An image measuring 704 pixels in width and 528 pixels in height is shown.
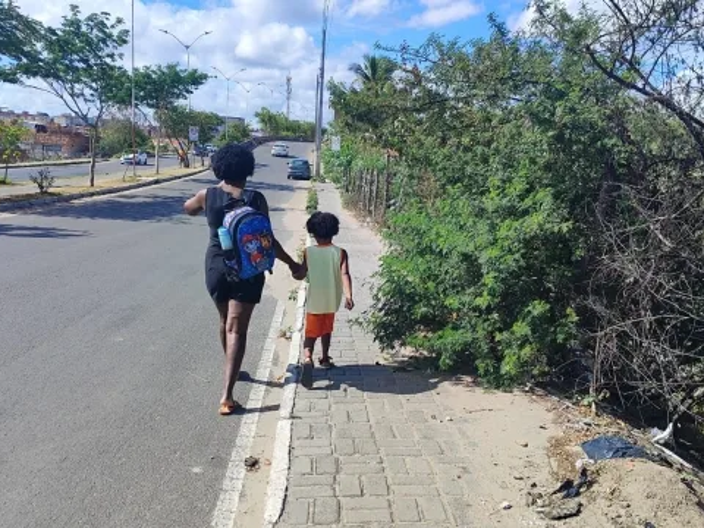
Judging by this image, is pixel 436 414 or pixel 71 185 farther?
pixel 71 185

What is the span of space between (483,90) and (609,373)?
270 cm

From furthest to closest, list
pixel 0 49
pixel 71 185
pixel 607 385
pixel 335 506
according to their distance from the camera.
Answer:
pixel 71 185
pixel 0 49
pixel 607 385
pixel 335 506

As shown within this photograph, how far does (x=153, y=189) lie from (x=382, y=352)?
25.8m

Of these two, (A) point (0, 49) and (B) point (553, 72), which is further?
(A) point (0, 49)

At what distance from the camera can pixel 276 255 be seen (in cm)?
486

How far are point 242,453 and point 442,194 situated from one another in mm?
3417

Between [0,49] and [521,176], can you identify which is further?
[0,49]

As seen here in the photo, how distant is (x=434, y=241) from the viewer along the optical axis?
18.2ft

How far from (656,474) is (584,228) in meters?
1.91

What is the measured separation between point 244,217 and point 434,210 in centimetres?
238

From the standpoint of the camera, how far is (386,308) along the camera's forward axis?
19.1ft

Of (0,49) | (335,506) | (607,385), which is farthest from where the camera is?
(0,49)

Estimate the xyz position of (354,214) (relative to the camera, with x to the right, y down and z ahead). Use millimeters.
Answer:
(69, -1548, 21234)

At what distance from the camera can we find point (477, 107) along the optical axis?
6.39 m

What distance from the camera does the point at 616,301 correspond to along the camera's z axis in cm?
467

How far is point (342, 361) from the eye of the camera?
19.4 ft

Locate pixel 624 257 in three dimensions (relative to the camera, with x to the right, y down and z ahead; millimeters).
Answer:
(1736, -42, 4301)

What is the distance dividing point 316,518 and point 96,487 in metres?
1.31

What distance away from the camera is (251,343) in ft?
22.5

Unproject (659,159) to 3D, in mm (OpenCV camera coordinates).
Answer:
(2074, -708, 4551)

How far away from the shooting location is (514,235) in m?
4.77

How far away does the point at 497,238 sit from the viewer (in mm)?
4961
